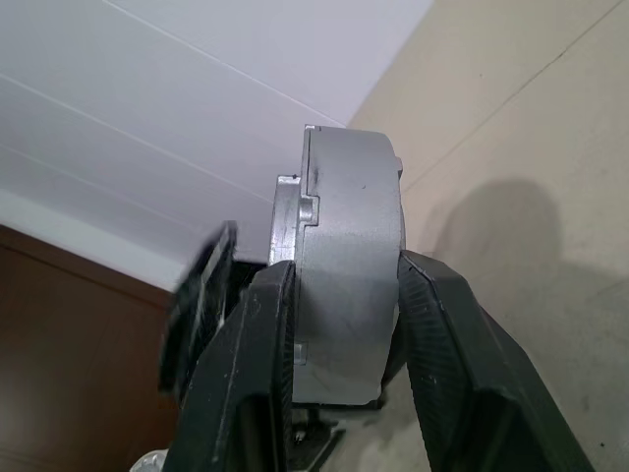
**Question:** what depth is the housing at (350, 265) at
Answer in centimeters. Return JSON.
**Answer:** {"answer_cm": 9.4}

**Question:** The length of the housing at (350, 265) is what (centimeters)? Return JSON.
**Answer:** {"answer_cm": 8.4}

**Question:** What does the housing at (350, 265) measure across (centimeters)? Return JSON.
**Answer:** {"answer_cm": 2.5}

